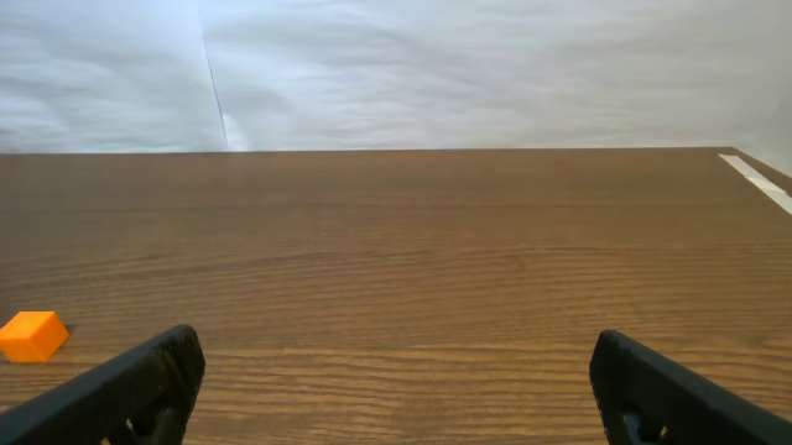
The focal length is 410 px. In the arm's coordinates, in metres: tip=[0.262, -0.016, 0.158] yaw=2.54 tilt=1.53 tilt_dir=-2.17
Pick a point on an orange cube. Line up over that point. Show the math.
Orange cube: at (32, 334)
Going straight down, the gripper lands: below the picture
Error right in the picture ≈ -0.265 m
Error up in the picture ≈ 0.135 m
Picture right, in the arm's axes = (cos(yaw), sin(yaw)) = (cos(2.54), sin(2.54)) = (-0.824, 0.566)
Picture up, in the arm's axes = (-sin(yaw), cos(yaw)) = (-0.566, -0.824)
Move = error right × picture right + error up × picture up = -0.265 × (-0.824, 0.566) + 0.135 × (-0.566, -0.824) = (0.142, -0.261) m
New position = tip + move = (0.262, -0.016) + (0.142, -0.261) = (0.404, -0.277) m
Distance to move = √(0.142² + (-0.261)²) = 0.297 m
Lined up already (within 0.02 m)? 0.297 ≥ 0.02, so no
